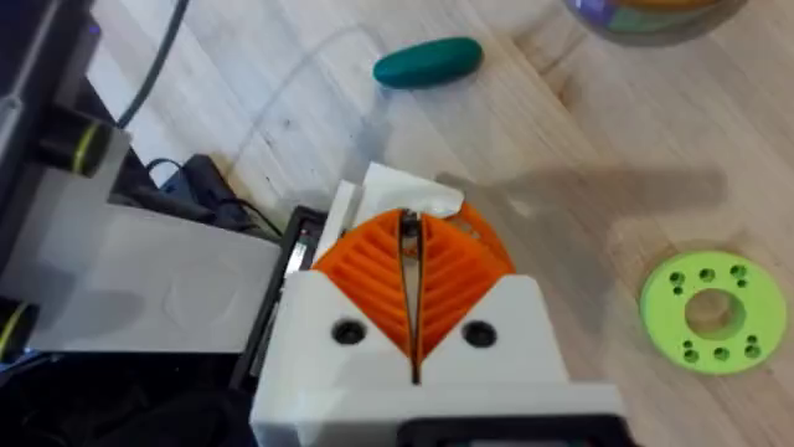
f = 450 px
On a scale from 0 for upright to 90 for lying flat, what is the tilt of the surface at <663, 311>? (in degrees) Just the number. 89
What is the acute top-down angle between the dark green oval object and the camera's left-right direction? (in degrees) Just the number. 11
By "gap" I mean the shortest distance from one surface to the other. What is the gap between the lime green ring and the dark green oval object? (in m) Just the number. 0.201
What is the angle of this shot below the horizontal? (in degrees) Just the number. 72
